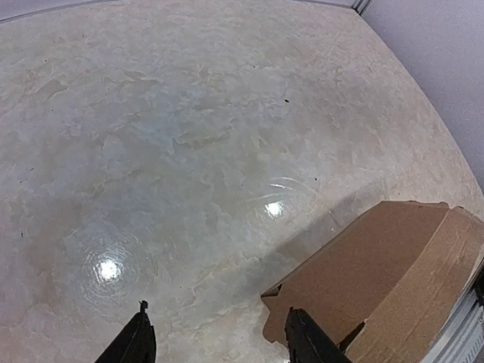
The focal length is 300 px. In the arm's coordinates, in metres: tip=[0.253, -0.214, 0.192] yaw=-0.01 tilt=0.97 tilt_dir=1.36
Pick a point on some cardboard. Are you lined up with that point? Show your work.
Cardboard: at (382, 286)
Spot straight below the gripper: (166, 321)
Error right in the image ≈ 0.145 m
Error up in the image ≈ 0.013 m
Image right, in the arm's axes = (cos(yaw), sin(yaw)) = (cos(-0.01), sin(-0.01)) = (1.000, -0.010)
Image up, in the arm's axes = (-sin(yaw), cos(yaw)) = (0.010, 1.000)
Move = error right * image right + error up * image up = 0.145 * (1.000, -0.010) + 0.013 * (0.010, 1.000) = (0.145, 0.012) m
Target = tip + move = (0.253, -0.214) + (0.145, 0.012) = (0.398, -0.202) m
Distance to move = sqrt(0.145^2 + 0.012^2) = 0.145 m
Lined up (within 0.02 m)? 0.145 >= 0.02, so no
